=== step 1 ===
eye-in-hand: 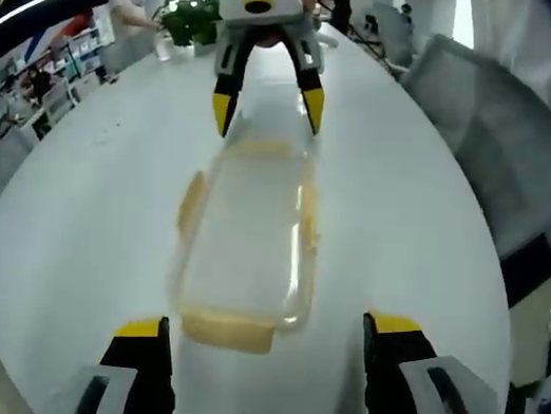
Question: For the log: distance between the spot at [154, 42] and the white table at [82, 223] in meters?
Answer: approximately 0.912 metres

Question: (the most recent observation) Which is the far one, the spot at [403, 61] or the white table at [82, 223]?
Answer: the spot at [403, 61]

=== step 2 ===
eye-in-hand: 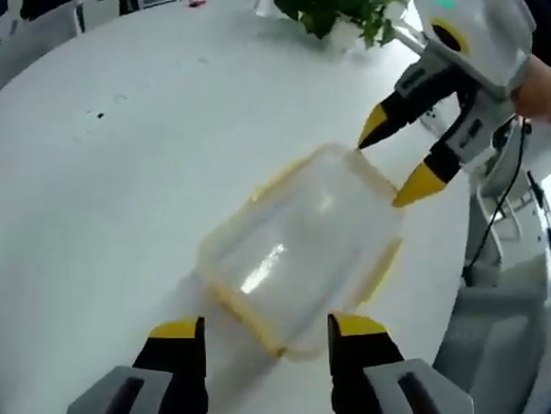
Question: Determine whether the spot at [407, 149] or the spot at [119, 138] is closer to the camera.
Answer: the spot at [119, 138]

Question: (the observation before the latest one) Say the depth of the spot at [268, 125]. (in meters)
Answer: approximately 0.287 metres

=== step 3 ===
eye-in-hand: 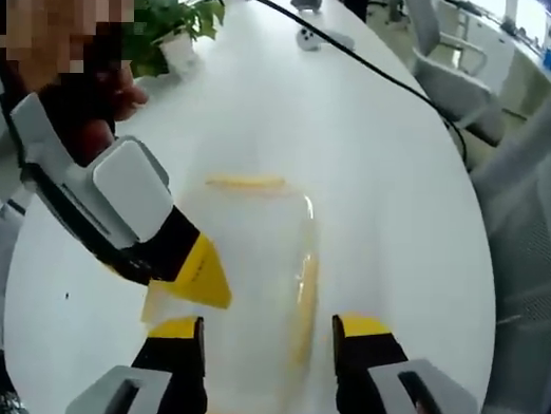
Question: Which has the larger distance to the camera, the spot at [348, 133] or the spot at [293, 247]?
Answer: the spot at [348, 133]

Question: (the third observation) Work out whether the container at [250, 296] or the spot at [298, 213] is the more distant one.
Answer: the spot at [298, 213]

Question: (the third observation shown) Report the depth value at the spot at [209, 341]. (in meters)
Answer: approximately 0.178 metres

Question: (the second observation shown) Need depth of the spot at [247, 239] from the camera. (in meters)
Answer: approximately 0.214 metres

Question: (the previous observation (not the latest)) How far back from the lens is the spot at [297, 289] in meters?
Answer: approximately 0.205 metres

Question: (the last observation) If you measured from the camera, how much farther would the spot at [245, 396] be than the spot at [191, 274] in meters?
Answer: approximately 0.066 metres

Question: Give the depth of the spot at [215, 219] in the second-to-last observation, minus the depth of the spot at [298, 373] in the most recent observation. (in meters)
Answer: 0.062 metres

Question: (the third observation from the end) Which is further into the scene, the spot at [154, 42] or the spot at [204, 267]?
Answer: the spot at [154, 42]

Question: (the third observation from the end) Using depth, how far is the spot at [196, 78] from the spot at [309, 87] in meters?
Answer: approximately 0.390 metres

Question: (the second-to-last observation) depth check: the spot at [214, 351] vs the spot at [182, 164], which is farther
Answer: the spot at [182, 164]

